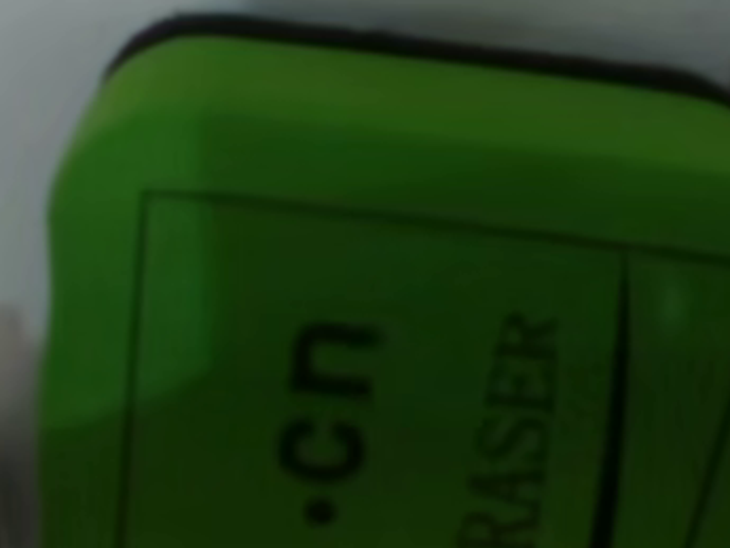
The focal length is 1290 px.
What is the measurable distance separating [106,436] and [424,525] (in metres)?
0.028

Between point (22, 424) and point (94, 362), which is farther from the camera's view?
point (22, 424)

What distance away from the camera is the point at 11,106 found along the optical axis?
0.389ft

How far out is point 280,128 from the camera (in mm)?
96

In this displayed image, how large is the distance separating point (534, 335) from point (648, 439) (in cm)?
1.4

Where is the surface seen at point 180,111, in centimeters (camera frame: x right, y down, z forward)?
(-1.4, -1.2, 9.5)

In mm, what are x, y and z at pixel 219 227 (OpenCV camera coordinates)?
(-11, -4, 98)

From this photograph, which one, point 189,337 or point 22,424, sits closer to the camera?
point 189,337

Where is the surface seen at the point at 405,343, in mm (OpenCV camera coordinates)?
(3, 6, 103)

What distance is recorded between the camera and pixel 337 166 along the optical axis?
96 mm

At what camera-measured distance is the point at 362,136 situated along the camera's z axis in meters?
0.096

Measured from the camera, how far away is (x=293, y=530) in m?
0.112

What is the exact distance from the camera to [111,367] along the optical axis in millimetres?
104

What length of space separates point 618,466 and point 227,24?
51mm

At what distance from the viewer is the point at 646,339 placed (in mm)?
103

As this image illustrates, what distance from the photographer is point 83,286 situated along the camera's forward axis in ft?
0.330

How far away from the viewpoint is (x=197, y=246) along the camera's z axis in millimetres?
98
